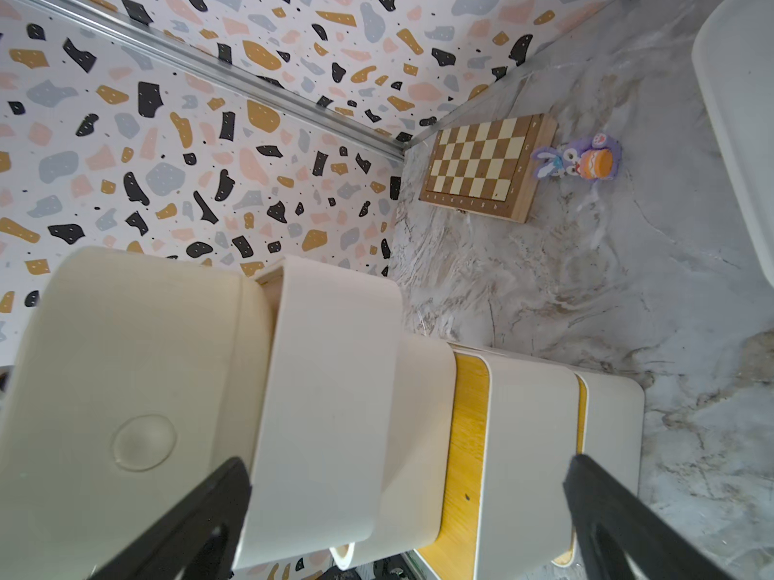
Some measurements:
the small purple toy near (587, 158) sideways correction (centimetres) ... right by 17.3
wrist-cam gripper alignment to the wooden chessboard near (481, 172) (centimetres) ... right by 10.0, up by 1.9
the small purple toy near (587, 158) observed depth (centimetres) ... 31.9
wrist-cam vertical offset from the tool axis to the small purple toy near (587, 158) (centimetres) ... up by 5.2
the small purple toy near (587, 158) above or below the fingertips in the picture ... above
